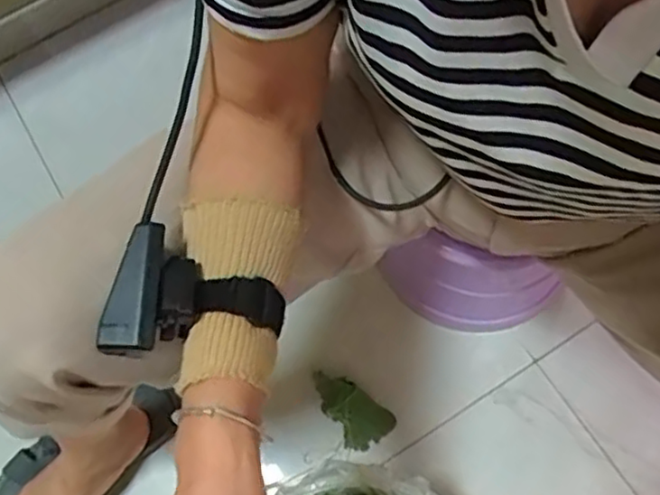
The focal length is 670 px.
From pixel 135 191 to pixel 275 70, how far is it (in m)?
0.108

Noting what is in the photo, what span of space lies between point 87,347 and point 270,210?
127 mm

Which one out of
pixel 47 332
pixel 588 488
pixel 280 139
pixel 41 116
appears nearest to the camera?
pixel 47 332

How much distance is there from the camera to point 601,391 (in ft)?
2.497

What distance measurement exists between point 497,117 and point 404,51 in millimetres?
55

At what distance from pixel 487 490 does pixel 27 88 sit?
806mm

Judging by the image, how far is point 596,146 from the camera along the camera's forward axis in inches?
12.13

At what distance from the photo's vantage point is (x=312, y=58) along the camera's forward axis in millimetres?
394

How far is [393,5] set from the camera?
0.910ft

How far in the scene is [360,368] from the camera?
788 millimetres

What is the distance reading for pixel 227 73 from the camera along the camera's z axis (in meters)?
0.383

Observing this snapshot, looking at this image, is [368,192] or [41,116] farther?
[41,116]

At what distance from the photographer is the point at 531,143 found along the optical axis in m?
0.318

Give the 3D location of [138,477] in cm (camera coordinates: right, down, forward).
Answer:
(-21.6, 26.0, 75.3)

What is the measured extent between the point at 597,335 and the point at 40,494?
0.644m

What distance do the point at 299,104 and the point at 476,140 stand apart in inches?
4.86

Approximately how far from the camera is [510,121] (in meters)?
0.313

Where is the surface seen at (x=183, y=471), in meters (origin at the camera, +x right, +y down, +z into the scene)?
(-0.073, 0.112, 0.331)

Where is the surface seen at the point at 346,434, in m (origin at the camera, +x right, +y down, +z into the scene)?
(0.018, 0.211, 0.752)

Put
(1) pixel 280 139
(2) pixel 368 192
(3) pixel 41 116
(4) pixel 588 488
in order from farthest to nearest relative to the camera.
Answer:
(3) pixel 41 116 → (4) pixel 588 488 → (2) pixel 368 192 → (1) pixel 280 139

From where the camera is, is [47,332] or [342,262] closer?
[47,332]

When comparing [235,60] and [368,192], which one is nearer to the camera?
[235,60]

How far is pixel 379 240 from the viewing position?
530 mm
